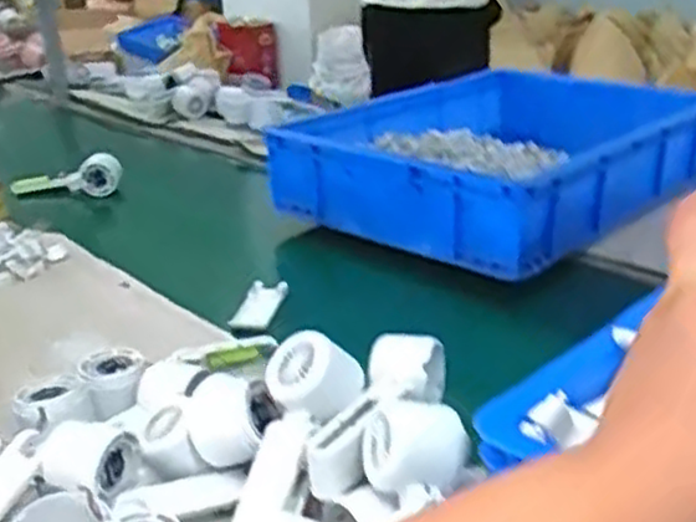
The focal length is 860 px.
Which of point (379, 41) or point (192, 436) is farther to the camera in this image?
point (379, 41)

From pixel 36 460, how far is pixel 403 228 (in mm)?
552

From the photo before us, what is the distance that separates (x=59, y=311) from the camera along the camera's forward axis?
975 millimetres

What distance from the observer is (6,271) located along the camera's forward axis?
1.047 meters

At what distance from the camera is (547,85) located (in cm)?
145.7

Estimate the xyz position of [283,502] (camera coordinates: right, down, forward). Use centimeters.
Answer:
(-4.3, 16.2, 57.7)

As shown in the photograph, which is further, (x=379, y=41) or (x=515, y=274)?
(x=379, y=41)

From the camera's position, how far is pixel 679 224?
15.15 inches

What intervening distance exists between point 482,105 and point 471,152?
0.341 m

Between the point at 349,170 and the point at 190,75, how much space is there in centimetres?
72.5

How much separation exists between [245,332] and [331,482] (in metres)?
0.310

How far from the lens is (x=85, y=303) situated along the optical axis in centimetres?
98.8

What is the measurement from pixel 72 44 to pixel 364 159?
152.3 cm

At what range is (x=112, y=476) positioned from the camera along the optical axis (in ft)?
1.997

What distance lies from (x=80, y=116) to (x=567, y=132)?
3.334 feet

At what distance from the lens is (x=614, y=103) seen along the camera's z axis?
1467 mm

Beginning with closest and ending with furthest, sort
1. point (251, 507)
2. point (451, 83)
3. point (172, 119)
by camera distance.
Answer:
point (251, 507)
point (451, 83)
point (172, 119)

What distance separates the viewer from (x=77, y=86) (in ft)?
6.213

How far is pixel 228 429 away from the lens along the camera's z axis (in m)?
0.611

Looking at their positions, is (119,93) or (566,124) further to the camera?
(119,93)

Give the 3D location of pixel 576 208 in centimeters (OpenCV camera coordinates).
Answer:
(27.0, -6.3, 102.0)

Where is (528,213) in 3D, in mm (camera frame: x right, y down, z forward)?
(191, -51, 910)

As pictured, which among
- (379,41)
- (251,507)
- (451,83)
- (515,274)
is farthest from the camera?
(379,41)
